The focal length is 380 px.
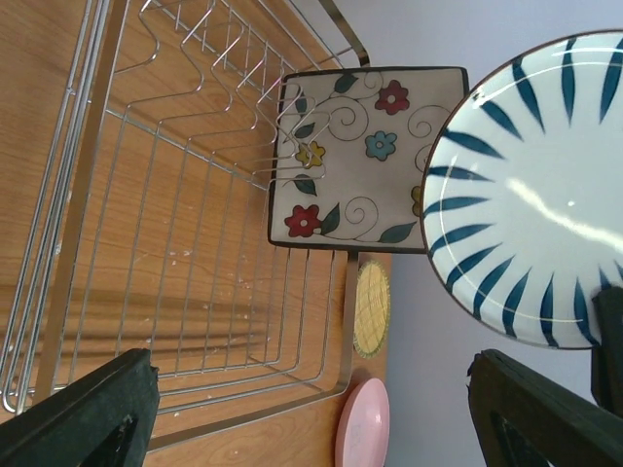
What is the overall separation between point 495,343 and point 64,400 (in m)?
0.839

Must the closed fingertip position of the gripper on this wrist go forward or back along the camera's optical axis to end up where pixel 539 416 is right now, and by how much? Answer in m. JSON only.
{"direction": "back", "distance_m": 0.029}

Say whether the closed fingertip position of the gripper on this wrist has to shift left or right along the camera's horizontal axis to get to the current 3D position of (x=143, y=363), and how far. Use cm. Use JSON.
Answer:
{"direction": "left", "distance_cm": 3.9}

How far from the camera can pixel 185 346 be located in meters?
0.363

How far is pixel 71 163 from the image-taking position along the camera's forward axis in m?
0.270

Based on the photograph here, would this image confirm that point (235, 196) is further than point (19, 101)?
Yes

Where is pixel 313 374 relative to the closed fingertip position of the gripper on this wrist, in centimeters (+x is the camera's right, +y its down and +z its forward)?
(0.7, 17.0, 46.5)

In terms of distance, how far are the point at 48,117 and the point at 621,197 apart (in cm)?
39.6

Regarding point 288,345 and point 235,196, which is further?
point 288,345

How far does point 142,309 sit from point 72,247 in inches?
6.34

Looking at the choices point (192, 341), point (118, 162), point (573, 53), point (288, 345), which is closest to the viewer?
point (573, 53)

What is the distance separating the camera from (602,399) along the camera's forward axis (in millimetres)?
259

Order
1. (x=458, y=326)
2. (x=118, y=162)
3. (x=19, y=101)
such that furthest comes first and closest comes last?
1. (x=458, y=326)
2. (x=118, y=162)
3. (x=19, y=101)

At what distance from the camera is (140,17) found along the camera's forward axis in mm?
319

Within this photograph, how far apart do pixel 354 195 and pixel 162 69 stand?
227 mm

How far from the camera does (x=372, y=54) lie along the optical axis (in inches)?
24.41

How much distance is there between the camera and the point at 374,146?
428 mm

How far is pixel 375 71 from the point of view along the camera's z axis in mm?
439

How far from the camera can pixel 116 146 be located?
30.4cm

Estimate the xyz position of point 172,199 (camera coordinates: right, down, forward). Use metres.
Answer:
(-0.126, -0.032, 0.355)

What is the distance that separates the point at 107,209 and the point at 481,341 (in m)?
0.743

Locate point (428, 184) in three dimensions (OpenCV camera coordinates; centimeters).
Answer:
(8.0, -3.4, 25.3)

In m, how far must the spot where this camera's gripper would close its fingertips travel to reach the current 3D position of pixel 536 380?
0.049

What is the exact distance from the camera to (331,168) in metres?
0.432

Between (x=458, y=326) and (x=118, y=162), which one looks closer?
(x=118, y=162)

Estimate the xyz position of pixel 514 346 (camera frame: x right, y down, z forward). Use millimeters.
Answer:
(408, 222, 747)

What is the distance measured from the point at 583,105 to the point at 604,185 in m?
0.056
